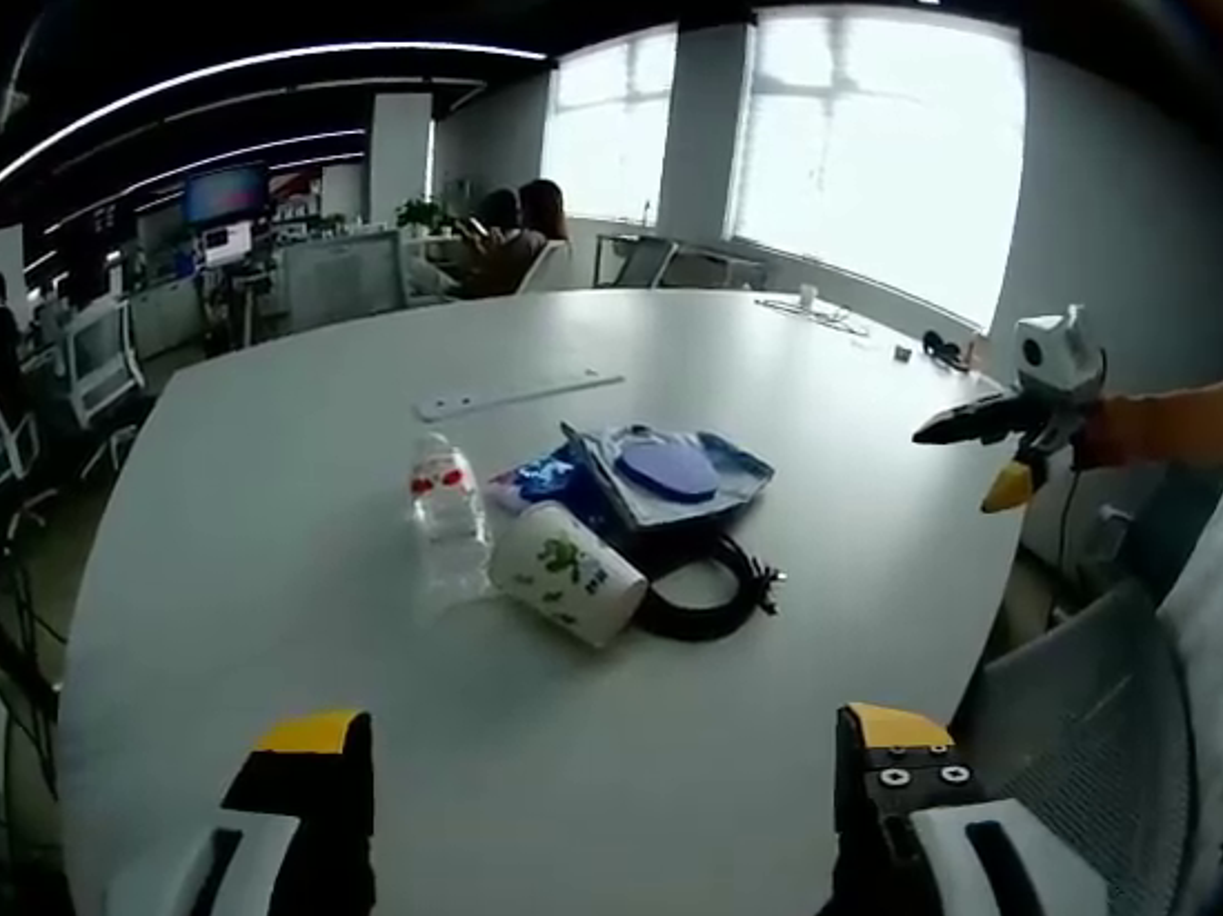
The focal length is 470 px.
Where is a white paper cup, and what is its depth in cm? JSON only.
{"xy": [554, 563], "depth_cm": 27.4}
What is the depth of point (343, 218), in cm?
437.1
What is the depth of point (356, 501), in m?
0.39
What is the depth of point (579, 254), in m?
3.76
